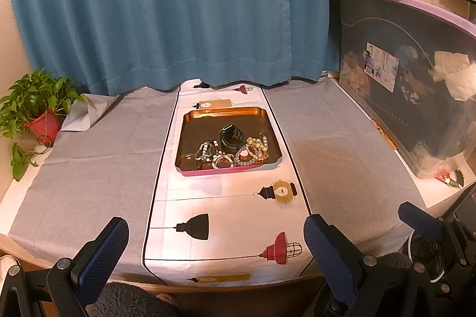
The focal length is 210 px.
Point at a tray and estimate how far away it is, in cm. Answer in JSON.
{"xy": [202, 125], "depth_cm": 62.1}
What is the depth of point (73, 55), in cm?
62.8
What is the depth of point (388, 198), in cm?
35.2
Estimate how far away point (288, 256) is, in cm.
32.4
